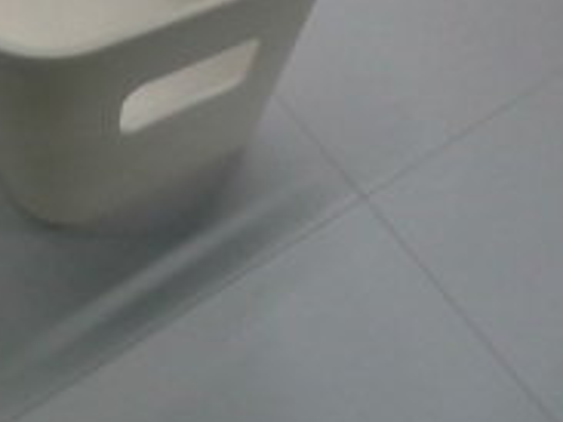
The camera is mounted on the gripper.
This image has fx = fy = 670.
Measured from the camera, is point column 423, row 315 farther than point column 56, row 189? Yes.
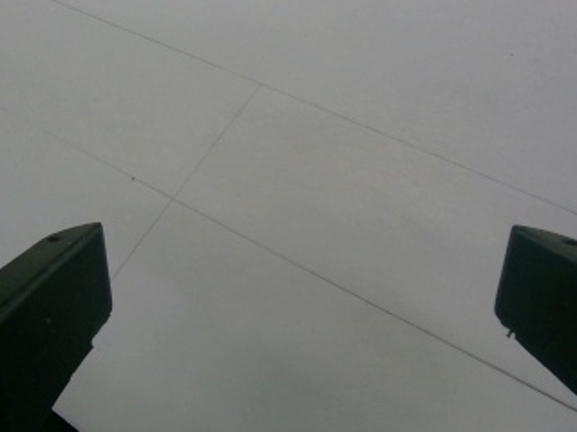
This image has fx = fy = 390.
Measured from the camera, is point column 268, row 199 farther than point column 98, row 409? Yes.
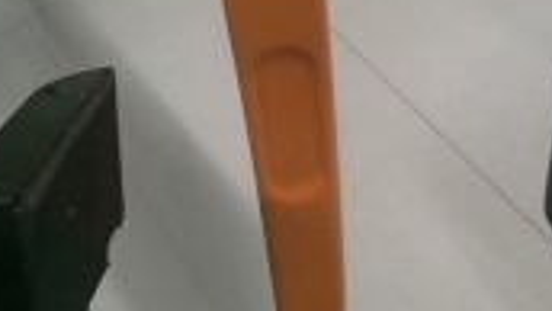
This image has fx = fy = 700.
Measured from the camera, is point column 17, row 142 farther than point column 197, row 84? No.
